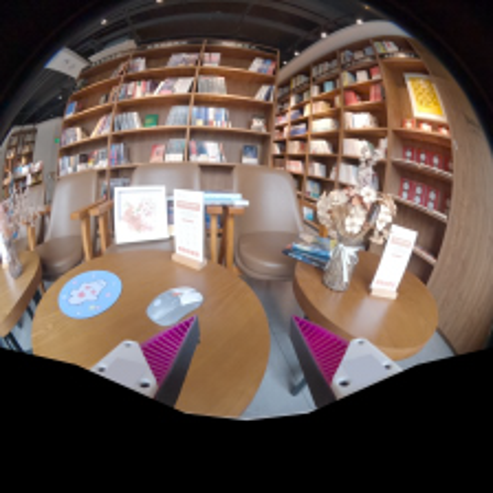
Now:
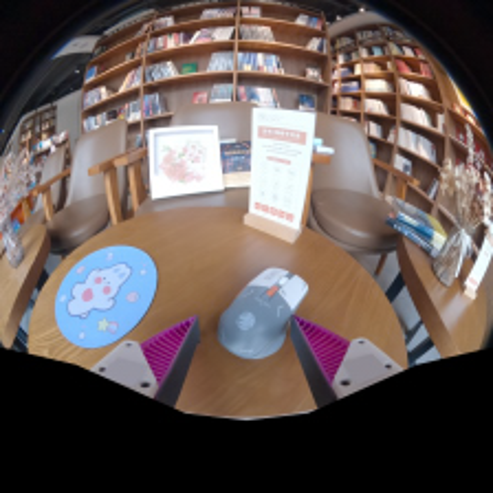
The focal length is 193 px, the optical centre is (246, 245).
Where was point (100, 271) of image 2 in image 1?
[88, 283]
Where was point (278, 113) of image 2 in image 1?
[186, 192]
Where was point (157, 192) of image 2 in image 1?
[120, 238]
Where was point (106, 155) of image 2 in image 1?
[81, 202]
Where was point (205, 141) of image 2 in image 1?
[155, 199]
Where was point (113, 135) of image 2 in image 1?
[86, 184]
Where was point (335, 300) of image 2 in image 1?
[216, 297]
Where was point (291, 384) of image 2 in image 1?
hidden
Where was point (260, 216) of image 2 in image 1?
[181, 255]
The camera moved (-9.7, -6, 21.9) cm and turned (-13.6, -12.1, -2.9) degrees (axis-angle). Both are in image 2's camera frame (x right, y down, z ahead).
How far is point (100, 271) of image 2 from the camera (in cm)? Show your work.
Same point in image 1: (88, 283)
Lens distortion: too large to triangulate
Estimated depth ~ 24.4 cm
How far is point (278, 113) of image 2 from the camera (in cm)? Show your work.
Same point in image 1: (186, 192)
Lens distortion: too large to triangulate
Estimated depth ~ 23.1 cm
